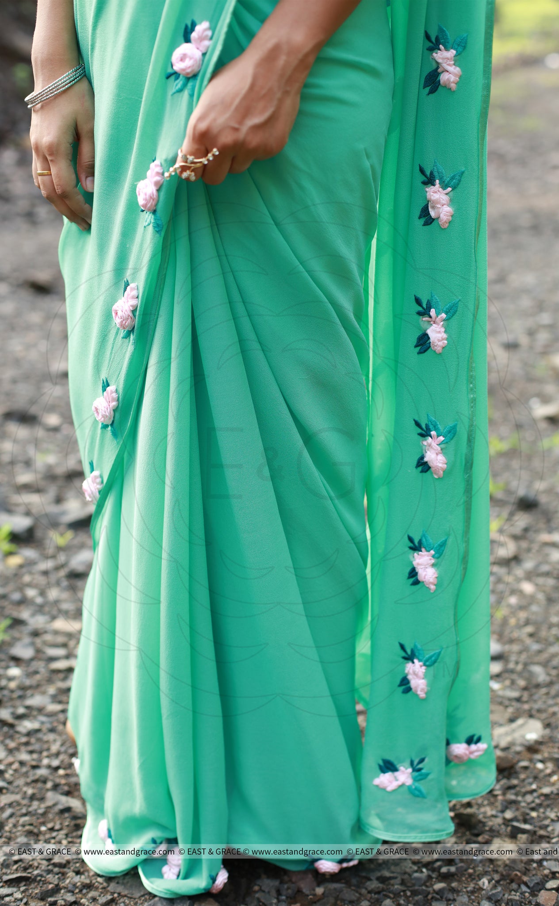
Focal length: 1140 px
Work out how far the gold ring at x=189, y=165 is from the camera's viewpoint. (Unit: cm)
=> Roughly 99.0cm.
Give me the depth of the silver bangle at x=56, y=86. (Unit: cm)
=> Roughly 109.2cm.
